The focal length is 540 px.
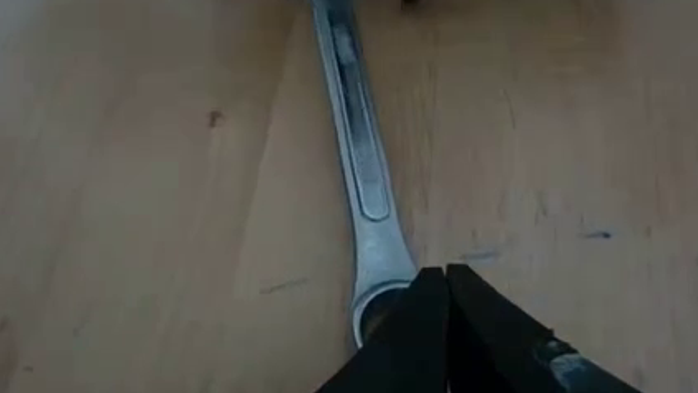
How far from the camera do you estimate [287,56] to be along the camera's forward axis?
0.16 meters

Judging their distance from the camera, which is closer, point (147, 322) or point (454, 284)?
point (454, 284)

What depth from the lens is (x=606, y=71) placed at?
0.14m

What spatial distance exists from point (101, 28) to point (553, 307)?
152 mm

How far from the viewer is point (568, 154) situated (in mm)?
132

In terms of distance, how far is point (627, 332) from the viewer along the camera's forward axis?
0.11 meters

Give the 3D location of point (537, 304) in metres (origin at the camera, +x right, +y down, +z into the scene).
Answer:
(0.042, 0.024, 0.115)

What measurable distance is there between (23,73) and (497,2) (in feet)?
0.46

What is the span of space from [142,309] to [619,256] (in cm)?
11.1

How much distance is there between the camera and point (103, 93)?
15.7cm

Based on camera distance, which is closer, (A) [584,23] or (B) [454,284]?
(B) [454,284]

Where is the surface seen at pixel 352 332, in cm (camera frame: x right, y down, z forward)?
(0.1, 3.0, 11.9)

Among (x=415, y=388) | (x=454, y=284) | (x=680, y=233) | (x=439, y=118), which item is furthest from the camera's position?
(x=439, y=118)

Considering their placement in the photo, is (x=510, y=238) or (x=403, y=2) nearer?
(x=510, y=238)

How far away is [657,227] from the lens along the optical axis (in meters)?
0.12

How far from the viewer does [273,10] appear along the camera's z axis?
0.17 meters

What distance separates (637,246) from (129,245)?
0.400ft

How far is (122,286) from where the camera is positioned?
0.428ft

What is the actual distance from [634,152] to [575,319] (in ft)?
0.16

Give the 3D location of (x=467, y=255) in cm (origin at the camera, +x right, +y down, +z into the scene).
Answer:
(2.8, 1.4, 12.3)

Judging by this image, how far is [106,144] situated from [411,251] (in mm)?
88

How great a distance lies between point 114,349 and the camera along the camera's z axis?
0.12m

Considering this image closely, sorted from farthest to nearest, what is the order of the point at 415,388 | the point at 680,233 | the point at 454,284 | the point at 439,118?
the point at 439,118, the point at 680,233, the point at 454,284, the point at 415,388
